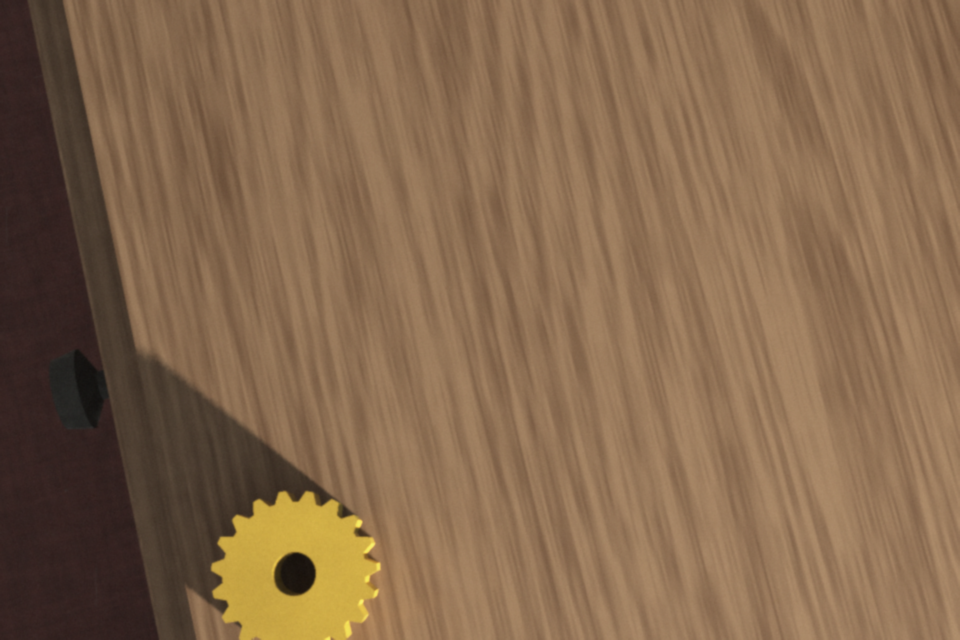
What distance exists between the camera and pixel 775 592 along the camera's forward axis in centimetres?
44.0

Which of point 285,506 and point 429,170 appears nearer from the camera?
point 285,506

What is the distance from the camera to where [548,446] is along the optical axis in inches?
17.49

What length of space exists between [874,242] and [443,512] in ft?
0.50

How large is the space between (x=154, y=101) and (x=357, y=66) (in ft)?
0.20

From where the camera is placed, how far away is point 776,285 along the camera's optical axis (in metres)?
0.45

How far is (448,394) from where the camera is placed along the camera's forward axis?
1.462ft

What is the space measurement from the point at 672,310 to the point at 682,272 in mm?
12

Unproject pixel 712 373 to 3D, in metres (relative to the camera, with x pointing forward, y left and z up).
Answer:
(0.449, -0.069, -0.016)

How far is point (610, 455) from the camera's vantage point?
0.44 m

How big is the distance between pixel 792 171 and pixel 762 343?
0.176ft

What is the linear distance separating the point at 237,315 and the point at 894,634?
213mm

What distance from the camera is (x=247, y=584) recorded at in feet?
1.36

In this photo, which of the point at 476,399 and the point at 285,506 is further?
the point at 476,399

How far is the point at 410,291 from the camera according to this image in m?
0.45

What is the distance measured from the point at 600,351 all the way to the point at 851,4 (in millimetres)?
134

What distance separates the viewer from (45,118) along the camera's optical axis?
2.434ft

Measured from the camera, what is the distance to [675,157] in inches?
18.03

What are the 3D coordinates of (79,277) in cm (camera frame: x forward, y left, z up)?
(73.1, 19.3, 2.1)

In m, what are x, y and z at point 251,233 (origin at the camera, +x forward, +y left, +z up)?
(0.451, 0.068, 0.026)
